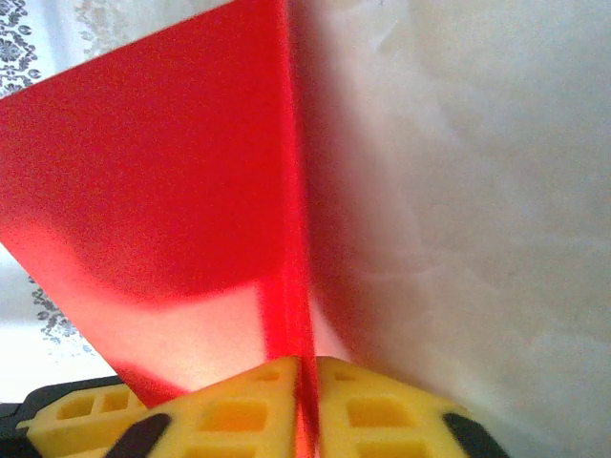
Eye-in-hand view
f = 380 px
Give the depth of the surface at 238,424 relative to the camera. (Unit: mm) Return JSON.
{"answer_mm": 72}
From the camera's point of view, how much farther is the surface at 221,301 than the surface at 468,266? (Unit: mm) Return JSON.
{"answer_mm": 43}
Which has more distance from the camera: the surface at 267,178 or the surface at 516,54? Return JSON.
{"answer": "surface at 267,178"}
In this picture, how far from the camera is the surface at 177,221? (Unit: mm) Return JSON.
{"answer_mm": 101}
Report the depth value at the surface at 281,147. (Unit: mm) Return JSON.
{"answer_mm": 95}
